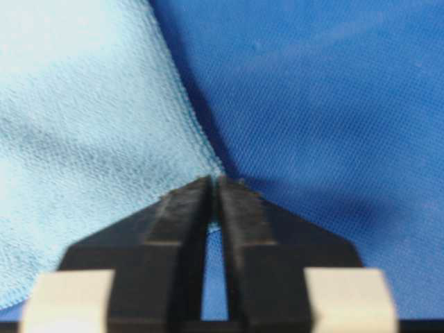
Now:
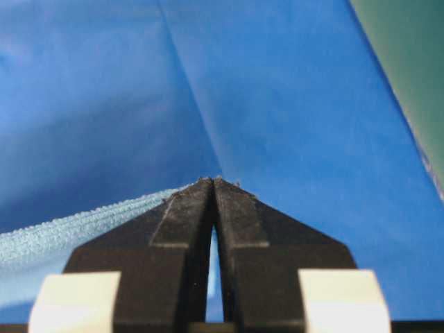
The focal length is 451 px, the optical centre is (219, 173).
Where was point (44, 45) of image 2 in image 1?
out of view
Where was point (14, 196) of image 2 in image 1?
out of view
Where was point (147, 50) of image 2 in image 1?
out of view
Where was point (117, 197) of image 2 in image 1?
out of view
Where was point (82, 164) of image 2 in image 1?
out of view
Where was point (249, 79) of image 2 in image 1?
out of view
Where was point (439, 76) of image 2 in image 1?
out of view
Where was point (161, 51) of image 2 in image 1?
out of view
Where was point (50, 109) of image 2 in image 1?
out of view
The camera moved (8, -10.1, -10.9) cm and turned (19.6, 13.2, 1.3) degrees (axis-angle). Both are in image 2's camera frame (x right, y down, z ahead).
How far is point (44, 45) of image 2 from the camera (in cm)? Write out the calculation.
Same point in image 1: out of view, so can't triangulate
Depth by eye ≈ 35.6 cm
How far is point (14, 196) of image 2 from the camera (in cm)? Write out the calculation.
Same point in image 1: out of view, so can't triangulate
Depth by eye ≈ 31.7 cm
